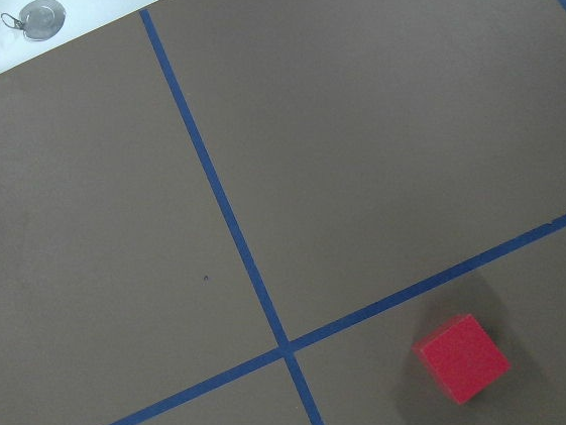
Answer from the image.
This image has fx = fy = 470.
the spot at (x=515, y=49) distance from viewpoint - 474 millimetres
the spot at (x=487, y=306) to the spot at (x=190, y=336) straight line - 275 millimetres
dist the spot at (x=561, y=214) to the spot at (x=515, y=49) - 173 millimetres
